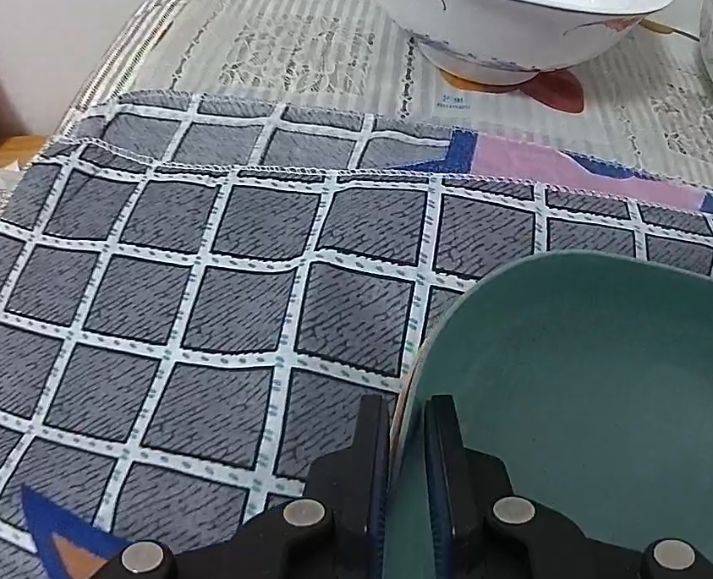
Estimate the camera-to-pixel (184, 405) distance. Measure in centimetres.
around 15.7 centimeters
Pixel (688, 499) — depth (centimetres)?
around 12.6 centimeters
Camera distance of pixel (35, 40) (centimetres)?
around 39.1 centimeters
